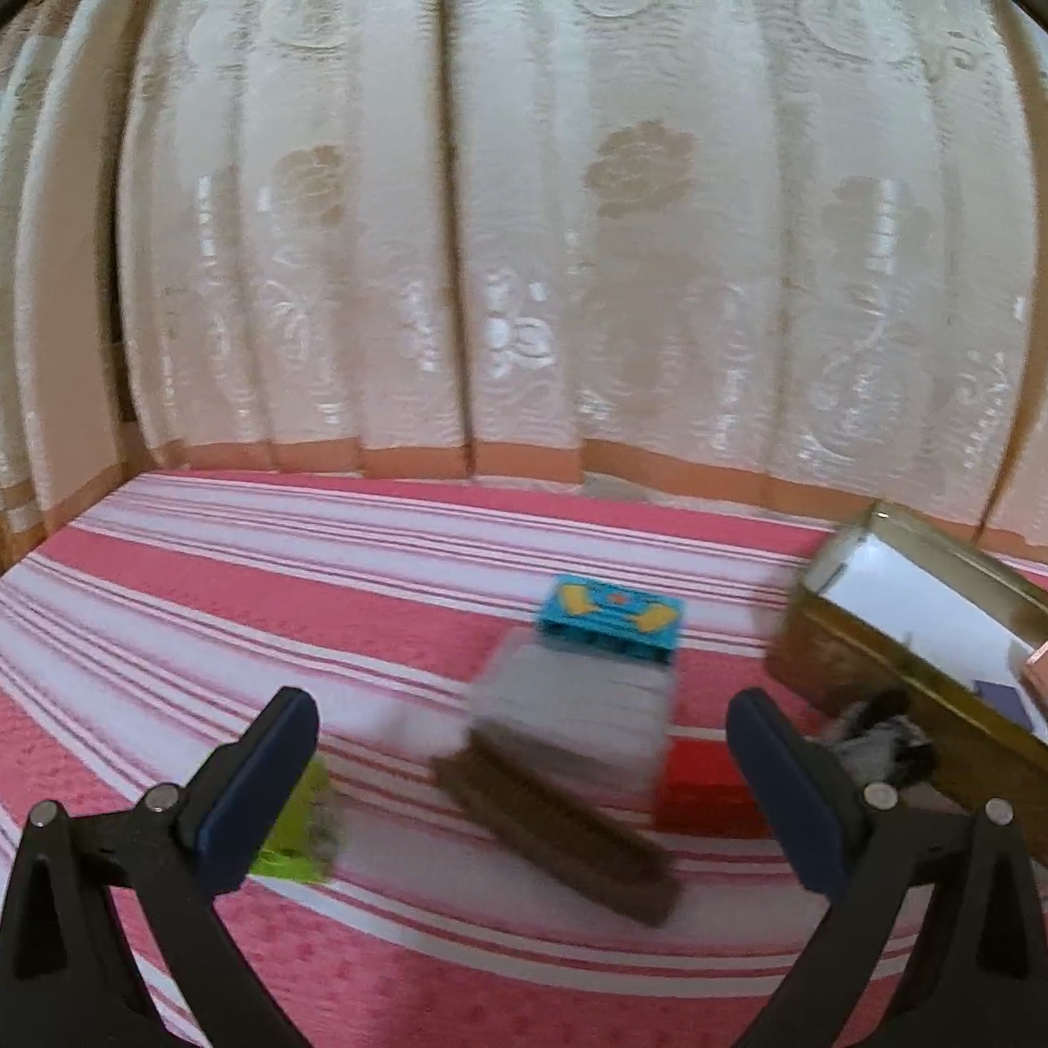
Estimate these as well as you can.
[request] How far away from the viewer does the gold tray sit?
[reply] 19.3 cm.
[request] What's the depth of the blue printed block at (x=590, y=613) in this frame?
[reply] 21.9 cm.
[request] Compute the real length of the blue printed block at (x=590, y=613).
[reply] 6.2 cm.
